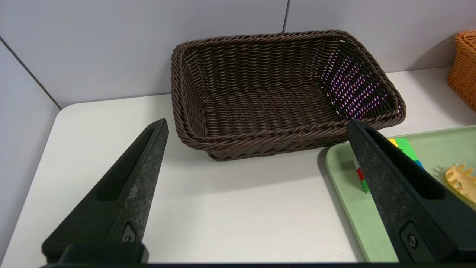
**Whats the length of the empty dark brown basket located at column 275, row 93
Give it in inches. Tell me briefly.**
11.8 inches, roughly.

**Grasp planning: width of the empty dark brown basket located at column 275, row 93, in inches? Tell me briefly.**
About 7.6 inches, judging by the image.

**Tell me how far into the scene the empty dark brown basket located at column 275, row 93 sits, measured from the camera. Give it in inches. Tell me briefly.**
Close to 17.5 inches.

